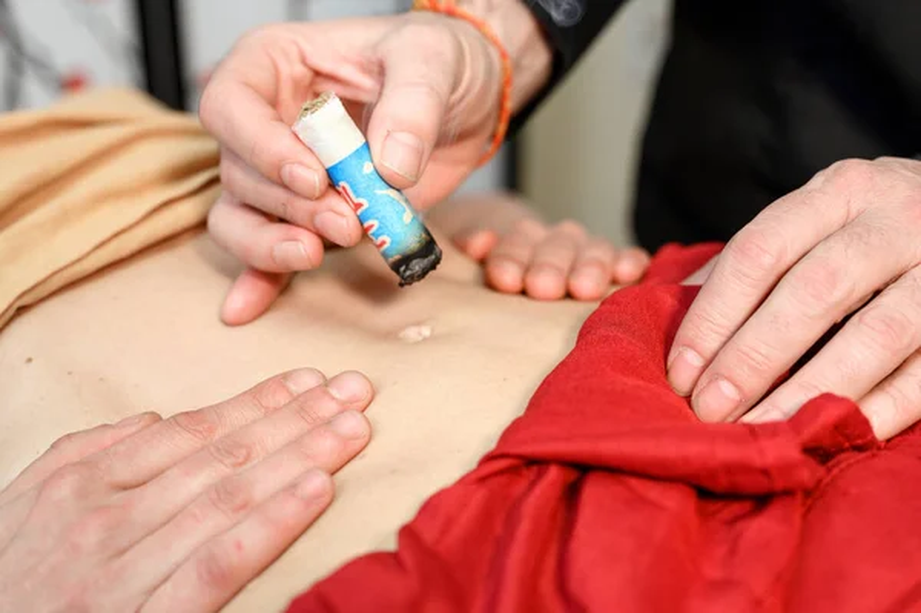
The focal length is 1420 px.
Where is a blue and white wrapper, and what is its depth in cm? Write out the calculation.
Location: (367, 189)
Endpoints: (309, 103), (425, 274)
Apparent span = √((425 - 309)² + (274 - 103)²) = 207 px
Real span ≈ 7.3 cm
Depth = focal length · real span / apparent span = 1420 · 7.3 / 207 = 50.1 cm
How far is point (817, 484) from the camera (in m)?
0.44
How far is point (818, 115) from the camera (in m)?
0.67
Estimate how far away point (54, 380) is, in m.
0.53
